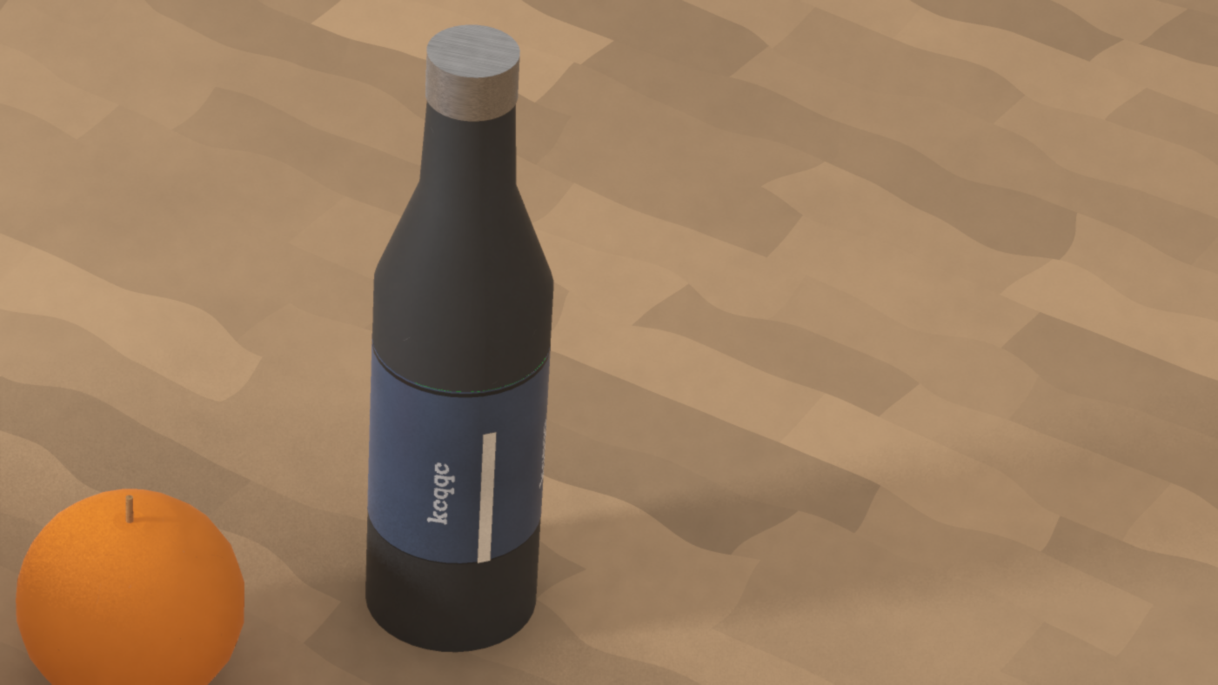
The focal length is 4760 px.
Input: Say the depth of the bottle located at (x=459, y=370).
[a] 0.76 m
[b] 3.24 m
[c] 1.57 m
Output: [c]
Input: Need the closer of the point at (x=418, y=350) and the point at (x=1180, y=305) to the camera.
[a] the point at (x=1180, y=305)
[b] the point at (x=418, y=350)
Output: [b]
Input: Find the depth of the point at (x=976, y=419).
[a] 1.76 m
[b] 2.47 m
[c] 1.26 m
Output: [a]
